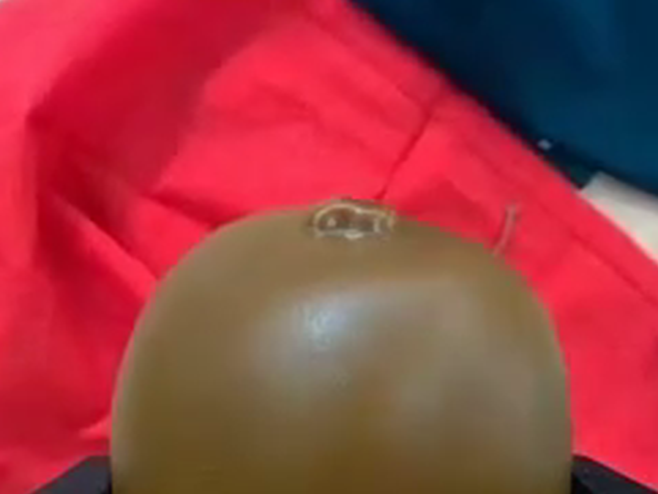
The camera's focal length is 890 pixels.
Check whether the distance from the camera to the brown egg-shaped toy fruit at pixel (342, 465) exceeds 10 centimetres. No.
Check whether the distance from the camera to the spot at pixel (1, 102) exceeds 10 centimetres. Yes.
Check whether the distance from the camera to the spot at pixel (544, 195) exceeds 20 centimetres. Yes.
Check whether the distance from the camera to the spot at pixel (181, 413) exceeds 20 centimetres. No.
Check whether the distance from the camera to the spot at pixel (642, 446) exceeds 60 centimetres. No.
